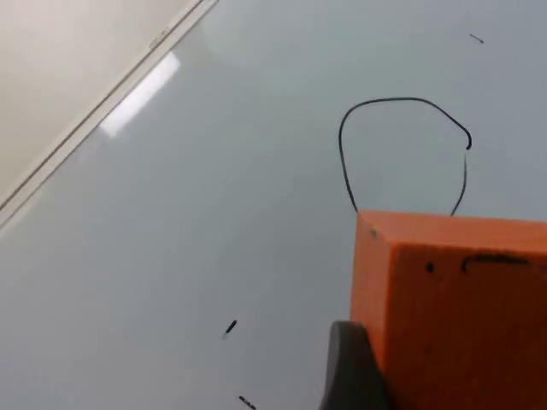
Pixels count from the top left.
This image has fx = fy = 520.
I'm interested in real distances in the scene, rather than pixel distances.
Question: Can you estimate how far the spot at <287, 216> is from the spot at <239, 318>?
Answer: Close to 2.9 in.

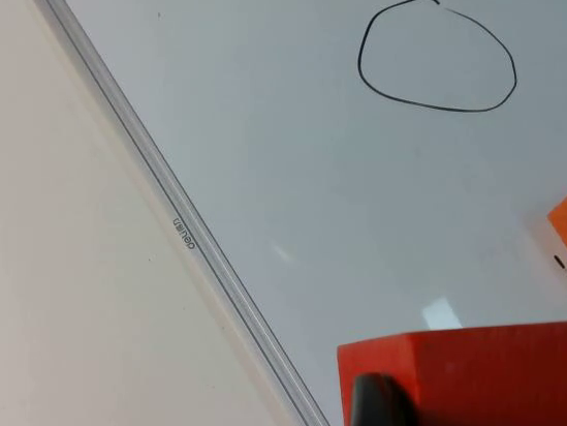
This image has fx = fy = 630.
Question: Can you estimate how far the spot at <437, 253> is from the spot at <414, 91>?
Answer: Close to 4.6 in.

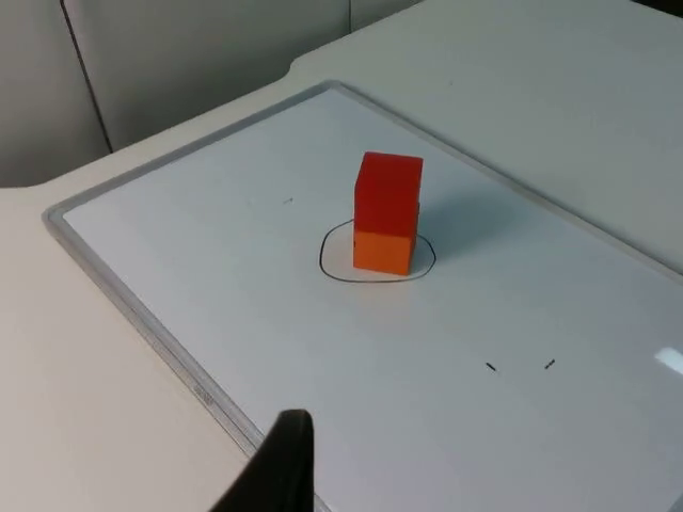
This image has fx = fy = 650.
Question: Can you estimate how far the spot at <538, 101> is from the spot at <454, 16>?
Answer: Close to 9.8 in.

